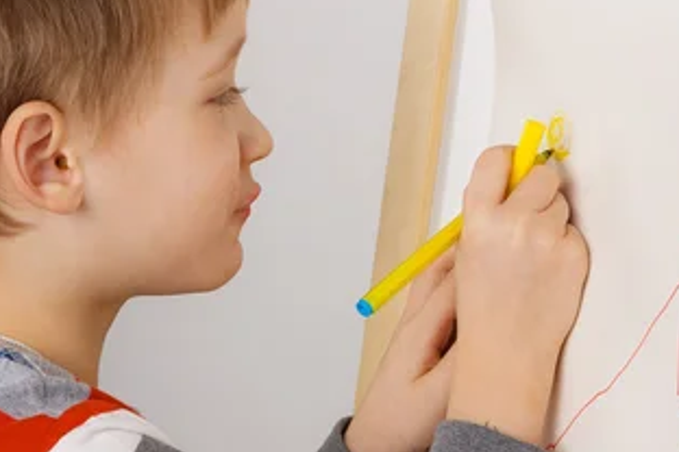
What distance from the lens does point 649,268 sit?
0.80 meters

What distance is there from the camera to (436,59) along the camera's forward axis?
997mm

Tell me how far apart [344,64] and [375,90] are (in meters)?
0.04

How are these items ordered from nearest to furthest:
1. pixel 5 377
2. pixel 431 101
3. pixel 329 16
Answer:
pixel 5 377 → pixel 431 101 → pixel 329 16

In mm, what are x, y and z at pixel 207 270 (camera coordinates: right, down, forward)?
(-75, 25, 897)

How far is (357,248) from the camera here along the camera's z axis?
56.5 inches

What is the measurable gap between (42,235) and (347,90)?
0.59m

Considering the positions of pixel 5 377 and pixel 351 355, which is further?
pixel 351 355

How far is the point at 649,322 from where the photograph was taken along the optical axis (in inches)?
31.6

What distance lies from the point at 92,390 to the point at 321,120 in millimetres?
640

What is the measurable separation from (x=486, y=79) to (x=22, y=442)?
38 centimetres

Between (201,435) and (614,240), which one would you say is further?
(201,435)

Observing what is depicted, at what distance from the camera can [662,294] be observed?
0.80 metres

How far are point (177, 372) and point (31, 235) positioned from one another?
76 centimetres

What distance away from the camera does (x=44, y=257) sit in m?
0.87

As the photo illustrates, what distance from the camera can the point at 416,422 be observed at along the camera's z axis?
3.02 feet

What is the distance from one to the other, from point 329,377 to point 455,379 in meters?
0.62

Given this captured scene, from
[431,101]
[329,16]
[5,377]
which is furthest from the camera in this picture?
[329,16]

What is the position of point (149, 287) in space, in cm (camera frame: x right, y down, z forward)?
(-11, 4, 89)

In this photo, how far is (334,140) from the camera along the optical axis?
4.69 feet

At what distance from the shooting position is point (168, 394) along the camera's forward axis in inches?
64.1

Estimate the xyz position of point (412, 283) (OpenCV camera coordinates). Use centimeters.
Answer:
(4, 4, 96)

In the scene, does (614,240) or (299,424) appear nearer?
(614,240)
